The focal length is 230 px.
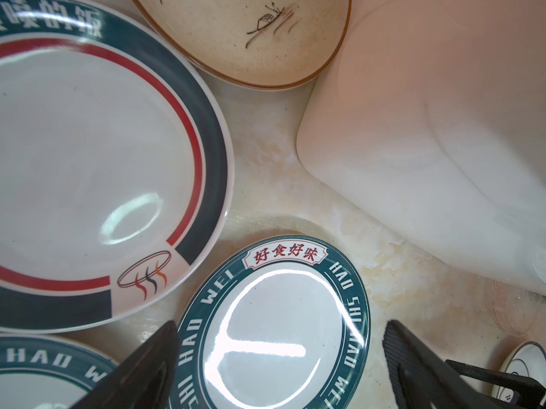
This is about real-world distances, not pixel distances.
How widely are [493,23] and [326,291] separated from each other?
0.205 metres

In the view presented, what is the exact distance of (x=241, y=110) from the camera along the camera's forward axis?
0.190 meters

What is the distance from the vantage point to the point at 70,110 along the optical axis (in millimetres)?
146

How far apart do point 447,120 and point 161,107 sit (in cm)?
17.0

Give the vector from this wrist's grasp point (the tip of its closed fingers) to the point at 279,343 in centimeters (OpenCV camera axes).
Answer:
(0.2, 6.8, 11.1)

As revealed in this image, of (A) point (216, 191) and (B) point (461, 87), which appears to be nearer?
(B) point (461, 87)

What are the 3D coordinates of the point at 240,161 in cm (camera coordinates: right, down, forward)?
(-2.7, -3.4, 19.1)

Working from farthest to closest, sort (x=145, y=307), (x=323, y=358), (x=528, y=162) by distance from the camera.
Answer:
1. (x=323, y=358)
2. (x=145, y=307)
3. (x=528, y=162)

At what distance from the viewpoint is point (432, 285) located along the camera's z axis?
28.1 cm

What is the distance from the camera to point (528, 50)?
65mm

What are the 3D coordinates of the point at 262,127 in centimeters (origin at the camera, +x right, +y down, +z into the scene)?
(-0.9, -6.3, 19.7)

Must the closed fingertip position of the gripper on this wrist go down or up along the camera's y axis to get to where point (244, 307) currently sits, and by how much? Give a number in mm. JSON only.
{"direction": "down", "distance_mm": 32}

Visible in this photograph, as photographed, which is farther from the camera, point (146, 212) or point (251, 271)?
point (251, 271)

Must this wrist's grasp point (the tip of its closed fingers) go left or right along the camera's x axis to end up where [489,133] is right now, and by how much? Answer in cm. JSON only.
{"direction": "right", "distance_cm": 8.2}

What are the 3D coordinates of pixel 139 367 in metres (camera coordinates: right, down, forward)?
(-0.040, 0.046, 0.072)

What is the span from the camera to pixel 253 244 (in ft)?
0.610

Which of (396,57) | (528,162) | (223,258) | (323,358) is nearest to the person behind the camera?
(528,162)

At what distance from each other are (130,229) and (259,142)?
0.113m

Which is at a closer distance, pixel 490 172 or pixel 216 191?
pixel 490 172

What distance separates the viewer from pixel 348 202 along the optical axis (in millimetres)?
232

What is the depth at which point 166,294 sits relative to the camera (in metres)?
0.156

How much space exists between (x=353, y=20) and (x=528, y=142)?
0.160 metres

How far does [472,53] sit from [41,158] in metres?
0.222

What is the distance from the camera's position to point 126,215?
0.521ft

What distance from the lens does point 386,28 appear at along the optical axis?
0.451ft

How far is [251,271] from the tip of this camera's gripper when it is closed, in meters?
0.099

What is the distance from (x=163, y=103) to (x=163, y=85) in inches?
0.44
